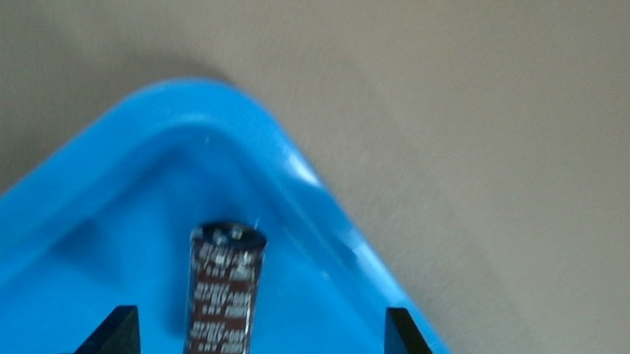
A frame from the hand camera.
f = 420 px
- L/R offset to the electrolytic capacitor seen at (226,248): 1.2 centimeters to the left
